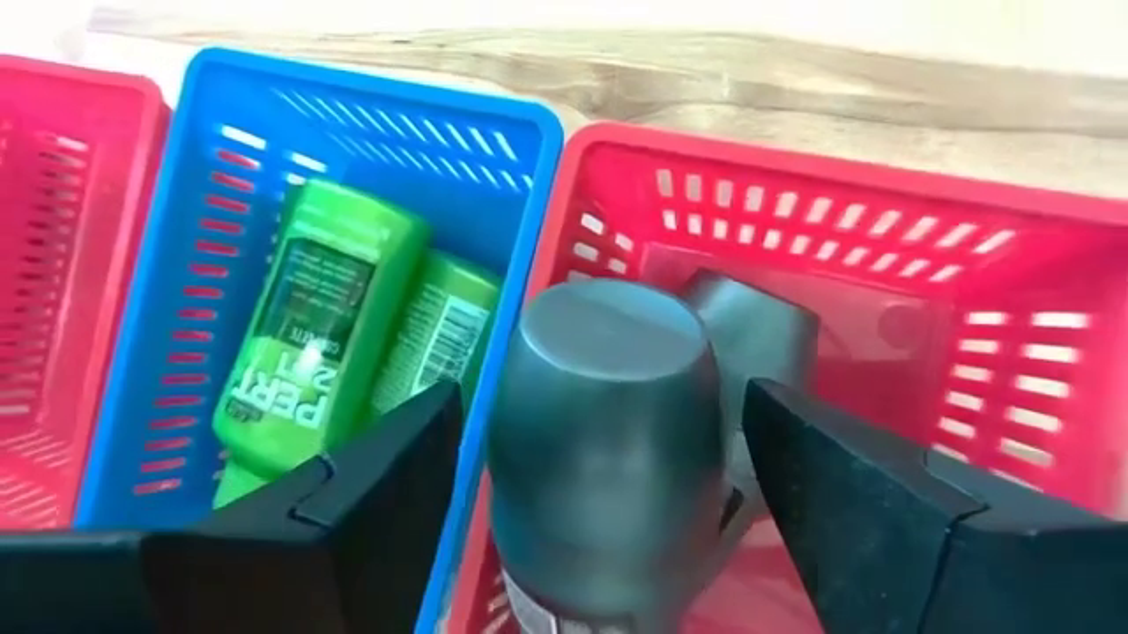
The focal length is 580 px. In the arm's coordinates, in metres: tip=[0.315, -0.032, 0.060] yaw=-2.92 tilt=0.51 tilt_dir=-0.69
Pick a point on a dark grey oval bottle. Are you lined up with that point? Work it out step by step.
Dark grey oval bottle: pixel (605, 448)
Going straight down, the gripper lands at: (617, 411)
Error right in the picture ≈ 0.003 m
Error up in the picture ≈ -0.003 m
Picture right, in the arm's axes = (cos(yaw), sin(yaw)) = (cos(-2.92), sin(-2.92)) = (-0.976, -0.220)
Picture up, in the arm's axes = (-sin(yaw), cos(yaw)) = (0.220, -0.976)
Move = error right × picture right + error up × picture up = 0.003 × (-0.976, -0.220) + (-0.003) × (0.220, -0.976) = (-0.004, 0.002) m
Target = tip + move = (0.315, -0.032) + (-0.004, 0.002) = (0.311, -0.030) m
Length of the move = √((-0.004)² + 0.002²) = 0.004 m
Lined up (within 0.02 m)? 0.004 < 0.02, so yes
